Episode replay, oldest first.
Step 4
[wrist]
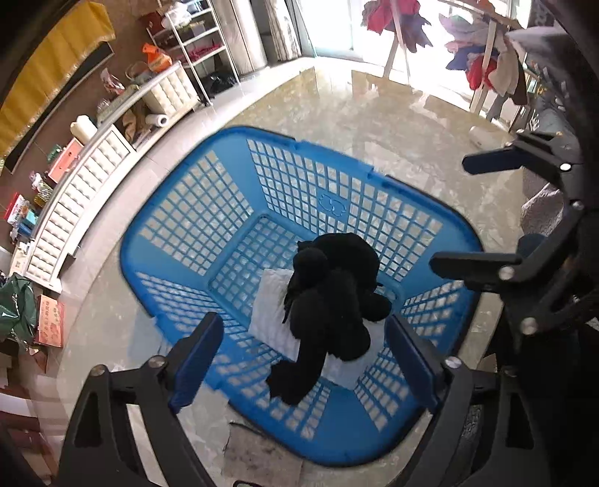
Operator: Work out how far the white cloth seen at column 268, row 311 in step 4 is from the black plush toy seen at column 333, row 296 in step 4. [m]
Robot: Around 0.079 metres, point to point.
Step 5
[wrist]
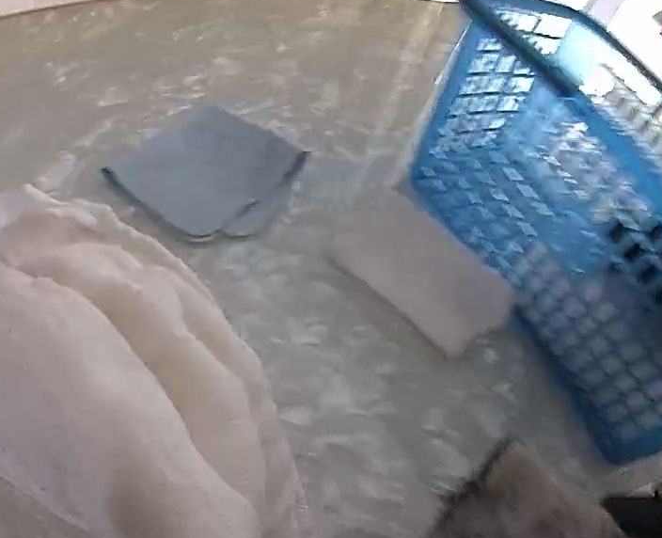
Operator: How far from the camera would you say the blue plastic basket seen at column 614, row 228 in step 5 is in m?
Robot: 0.242 metres or so.
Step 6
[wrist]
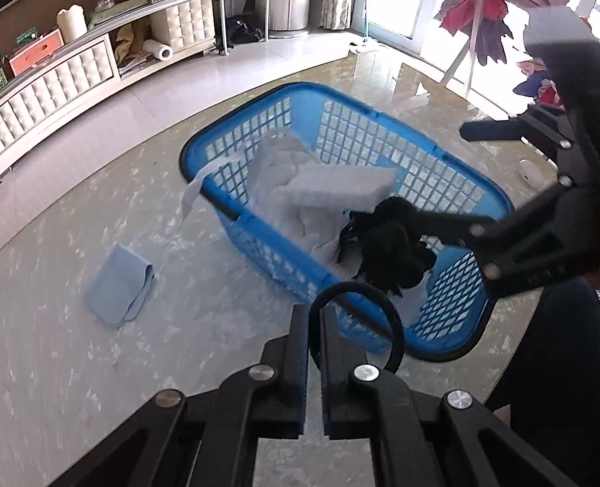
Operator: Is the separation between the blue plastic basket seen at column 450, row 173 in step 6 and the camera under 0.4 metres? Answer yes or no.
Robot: yes
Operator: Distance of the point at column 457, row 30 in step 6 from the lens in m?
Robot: Maybe 0.618 metres.
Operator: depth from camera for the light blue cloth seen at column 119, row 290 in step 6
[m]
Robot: About 0.293 metres from the camera.
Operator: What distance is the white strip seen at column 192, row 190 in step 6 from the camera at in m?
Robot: That's 0.207 metres.
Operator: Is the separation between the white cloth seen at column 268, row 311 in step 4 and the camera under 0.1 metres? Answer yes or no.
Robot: no
